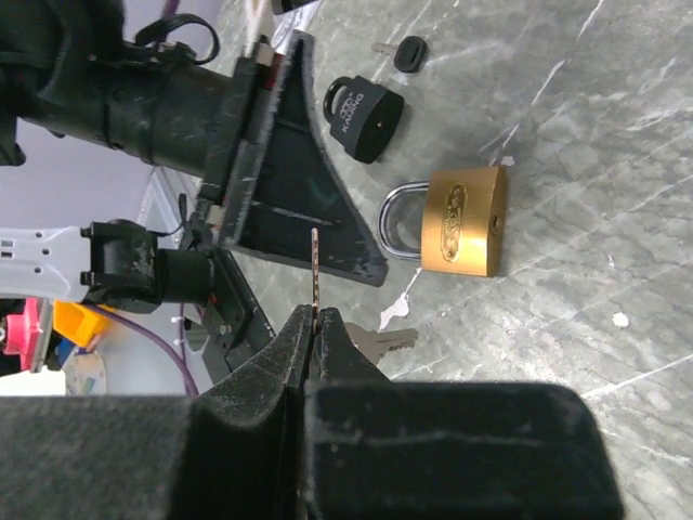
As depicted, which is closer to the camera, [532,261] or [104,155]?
[532,261]

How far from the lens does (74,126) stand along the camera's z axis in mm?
233

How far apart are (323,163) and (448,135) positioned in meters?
0.14

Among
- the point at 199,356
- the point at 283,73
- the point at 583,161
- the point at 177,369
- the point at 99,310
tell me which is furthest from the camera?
the point at 177,369

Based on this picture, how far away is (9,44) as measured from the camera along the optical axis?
19.4 centimetres

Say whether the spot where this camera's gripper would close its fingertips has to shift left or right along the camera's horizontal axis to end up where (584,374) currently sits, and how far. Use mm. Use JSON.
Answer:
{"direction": "right", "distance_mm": 133}

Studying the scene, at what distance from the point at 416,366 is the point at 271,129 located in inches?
7.76

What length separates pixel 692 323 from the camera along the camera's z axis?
215 millimetres

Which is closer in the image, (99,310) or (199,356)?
(99,310)

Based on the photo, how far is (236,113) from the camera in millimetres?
220

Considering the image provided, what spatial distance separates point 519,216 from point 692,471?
0.491 ft

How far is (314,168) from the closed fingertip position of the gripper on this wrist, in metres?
0.10

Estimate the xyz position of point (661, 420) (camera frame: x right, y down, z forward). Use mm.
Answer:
(147, 75, 221)

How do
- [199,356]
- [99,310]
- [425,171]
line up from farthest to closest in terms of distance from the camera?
1. [199,356]
2. [99,310]
3. [425,171]

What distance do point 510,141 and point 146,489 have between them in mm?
299

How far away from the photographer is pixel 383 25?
38.5 centimetres

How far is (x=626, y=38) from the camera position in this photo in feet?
0.81

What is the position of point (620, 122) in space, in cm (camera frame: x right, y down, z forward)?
(14.3, -7.1, 24.5)

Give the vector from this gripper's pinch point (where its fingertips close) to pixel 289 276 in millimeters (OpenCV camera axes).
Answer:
(-47, -2, 305)

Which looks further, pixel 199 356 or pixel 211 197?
pixel 199 356

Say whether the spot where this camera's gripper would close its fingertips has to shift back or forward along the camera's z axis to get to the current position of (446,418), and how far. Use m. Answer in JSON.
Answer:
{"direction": "back", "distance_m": 0.116}

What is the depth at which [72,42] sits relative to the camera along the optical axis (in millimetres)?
194

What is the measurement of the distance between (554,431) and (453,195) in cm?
27.8

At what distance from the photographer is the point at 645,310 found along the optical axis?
9.03 inches

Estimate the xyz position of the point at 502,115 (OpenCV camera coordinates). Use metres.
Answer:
(0.098, -0.091, 0.296)

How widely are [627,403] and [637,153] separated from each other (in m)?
0.12

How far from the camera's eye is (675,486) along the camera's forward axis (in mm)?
214
